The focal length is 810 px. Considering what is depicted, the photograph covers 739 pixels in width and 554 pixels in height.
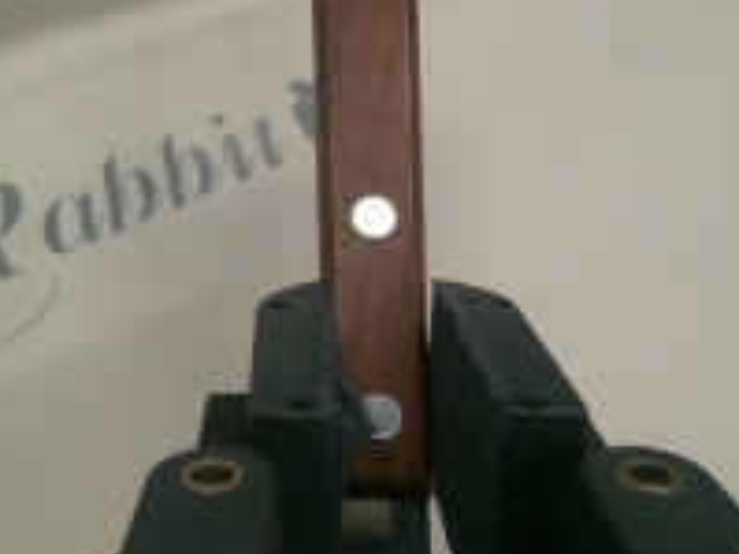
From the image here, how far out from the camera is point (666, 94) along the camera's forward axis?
22.9cm

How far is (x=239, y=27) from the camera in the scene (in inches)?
7.59

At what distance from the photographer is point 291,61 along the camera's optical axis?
0.629ft

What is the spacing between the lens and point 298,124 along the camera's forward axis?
18.2 centimetres

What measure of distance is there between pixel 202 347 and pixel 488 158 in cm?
8.6

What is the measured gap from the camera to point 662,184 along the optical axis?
0.21 m

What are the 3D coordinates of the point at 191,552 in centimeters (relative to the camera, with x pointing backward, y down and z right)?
(-6.0, 2.1, -1.4)

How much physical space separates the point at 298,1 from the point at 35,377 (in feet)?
0.38

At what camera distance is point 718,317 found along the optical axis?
19.1 centimetres

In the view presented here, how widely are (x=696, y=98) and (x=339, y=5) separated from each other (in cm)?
15.4

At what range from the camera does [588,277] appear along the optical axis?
7.30 inches

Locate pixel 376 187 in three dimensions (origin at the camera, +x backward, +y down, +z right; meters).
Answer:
(-0.103, -0.011, 0.001)

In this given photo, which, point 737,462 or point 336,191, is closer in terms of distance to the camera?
point 336,191

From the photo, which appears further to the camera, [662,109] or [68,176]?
[662,109]

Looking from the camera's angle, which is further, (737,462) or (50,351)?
(737,462)

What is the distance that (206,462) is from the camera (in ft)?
0.24

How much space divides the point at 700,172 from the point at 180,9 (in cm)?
13.5

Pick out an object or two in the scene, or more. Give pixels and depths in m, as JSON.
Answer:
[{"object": "wooden handle", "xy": [365, 176], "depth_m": 0.103}]
